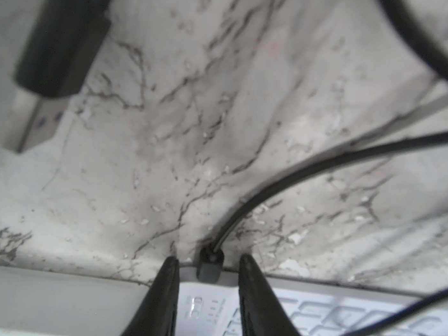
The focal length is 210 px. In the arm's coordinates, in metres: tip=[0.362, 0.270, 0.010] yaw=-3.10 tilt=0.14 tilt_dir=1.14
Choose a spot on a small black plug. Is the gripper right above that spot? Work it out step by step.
Small black plug: at (209, 268)
Spot straight below the gripper: (204, 270)
Error right in the image ≈ 0.002 m
Error up in the image ≈ 0.005 m
Image right, in the arm's axes = (cos(yaw), sin(yaw)) = (cos(-3.10), sin(-3.10)) = (-0.999, -0.042)
Image up, in the arm's axes = (-sin(yaw), cos(yaw)) = (0.042, -0.999)
Move = error right × image right + error up × image up = 0.002 × (-0.999, -0.042) + 0.005 × (0.042, -0.999) = (-0.002, -0.005) m
Target = tip + move = (0.362, 0.270) + (-0.002, -0.005) = (0.360, 0.265) m
Length of the move = √((-0.002)² + (-0.005)²) = 0.005 m
Lined up (within 0.02 m)? 0.005 < 0.02, so yes
